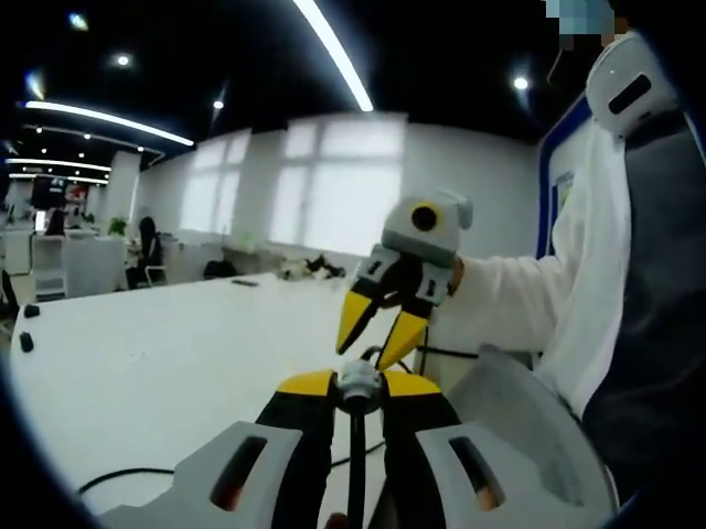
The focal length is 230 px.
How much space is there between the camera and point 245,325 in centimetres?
73.3

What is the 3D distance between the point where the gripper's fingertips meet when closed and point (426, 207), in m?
0.159

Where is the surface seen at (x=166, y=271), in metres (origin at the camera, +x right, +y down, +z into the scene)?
(-2.098, 0.058, 1.956)

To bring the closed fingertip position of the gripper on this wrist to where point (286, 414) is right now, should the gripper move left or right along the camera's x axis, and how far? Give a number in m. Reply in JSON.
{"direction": "left", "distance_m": 0.027}

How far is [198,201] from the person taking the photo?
311.5 centimetres

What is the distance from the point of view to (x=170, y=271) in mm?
2105

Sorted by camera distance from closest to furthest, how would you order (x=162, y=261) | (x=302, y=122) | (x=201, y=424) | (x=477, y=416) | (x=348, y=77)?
(x=477, y=416)
(x=201, y=424)
(x=348, y=77)
(x=162, y=261)
(x=302, y=122)

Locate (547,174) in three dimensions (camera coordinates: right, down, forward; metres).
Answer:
(2.031, -0.973, 1.706)

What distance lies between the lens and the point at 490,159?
208.1 centimetres

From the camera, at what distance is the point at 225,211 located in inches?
116.53

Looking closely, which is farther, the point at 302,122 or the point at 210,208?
the point at 210,208

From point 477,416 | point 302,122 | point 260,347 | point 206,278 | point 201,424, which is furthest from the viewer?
point 302,122

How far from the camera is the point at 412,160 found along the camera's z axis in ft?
7.617

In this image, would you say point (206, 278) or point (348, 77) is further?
point (348, 77)

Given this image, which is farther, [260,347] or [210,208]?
[210,208]

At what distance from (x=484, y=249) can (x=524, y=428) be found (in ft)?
7.753

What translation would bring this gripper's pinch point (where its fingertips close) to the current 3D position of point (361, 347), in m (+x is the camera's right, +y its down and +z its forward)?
(0.014, 0.207, 0.615)

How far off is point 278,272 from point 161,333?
3.860 ft

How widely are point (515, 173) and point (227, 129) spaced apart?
4.160m

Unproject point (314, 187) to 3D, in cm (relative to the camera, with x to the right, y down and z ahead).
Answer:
(-48.1, -92.3, 260.9)

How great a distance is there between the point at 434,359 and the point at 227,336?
2215 mm

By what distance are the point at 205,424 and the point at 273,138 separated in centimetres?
331.6

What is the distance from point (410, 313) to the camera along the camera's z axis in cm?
17.3

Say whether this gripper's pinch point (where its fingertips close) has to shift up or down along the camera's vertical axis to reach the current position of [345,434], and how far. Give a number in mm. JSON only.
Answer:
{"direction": "down", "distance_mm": 244}

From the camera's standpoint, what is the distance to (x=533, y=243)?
78.77 inches

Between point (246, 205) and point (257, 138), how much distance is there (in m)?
1.025

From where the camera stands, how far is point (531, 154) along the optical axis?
1.916m
